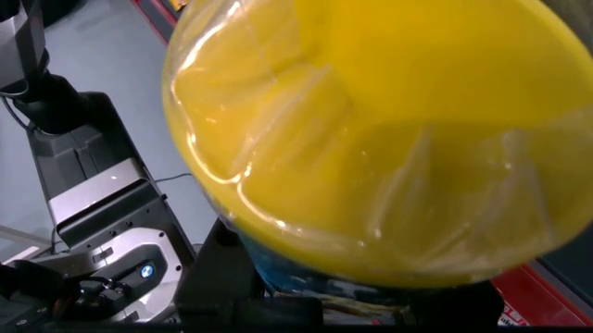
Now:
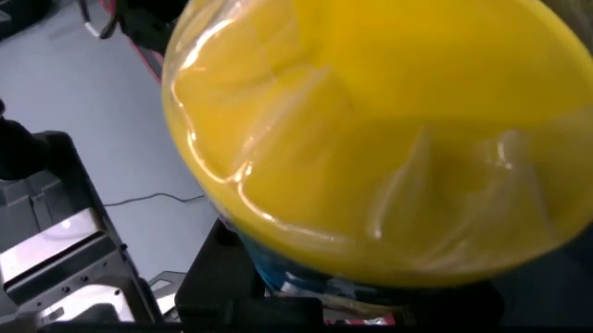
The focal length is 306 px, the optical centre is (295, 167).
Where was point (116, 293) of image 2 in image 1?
[160, 235]
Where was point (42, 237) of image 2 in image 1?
[88, 184]
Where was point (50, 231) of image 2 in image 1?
[95, 179]
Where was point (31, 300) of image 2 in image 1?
[80, 242]
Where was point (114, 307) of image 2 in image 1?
[159, 247]
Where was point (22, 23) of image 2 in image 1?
[51, 18]
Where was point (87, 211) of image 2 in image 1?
[129, 161]
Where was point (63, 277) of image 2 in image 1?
[109, 222]
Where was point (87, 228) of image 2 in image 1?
[130, 176]
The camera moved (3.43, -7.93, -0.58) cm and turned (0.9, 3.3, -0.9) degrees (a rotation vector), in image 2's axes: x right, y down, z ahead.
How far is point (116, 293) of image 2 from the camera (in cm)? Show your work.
In image 1: (160, 235)
Lens distortion: small
Without the rotation = (160, 235) rotated by (-0.9, -3.3, 0.9) degrees = (137, 240)
Parallax in y = 240 − 293 = -53 px
Pixels from centre = 240 − 167 = 73 px
Depth = (focal length × move down − pixels from centre × move ahead) / parallax = (306 × (-7.93) − 73 × (-0.58)) / (-53) = (-2426.58 − (-42.34)) / (-53) = -2384.24 / (-53) = 45.0 cm
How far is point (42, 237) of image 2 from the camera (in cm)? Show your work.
In image 1: (88, 184)
Lens distortion: small
Without the rotation = (88, 184) rotated by (-0.9, -3.3, 0.9) degrees = (61, 186)
Parallax in y = 186 − 237 = -51 px
Pixels from centre = 186 − 167 = 19 px
Depth = (focal length × move down − pixels from centre × move ahead) / parallax = (306 × (-7.93) − 19 × (-0.58)) / (-51) = (-2426.58 − (-11.02)) / (-51) = -2415.56 / (-51) = 47.4 cm
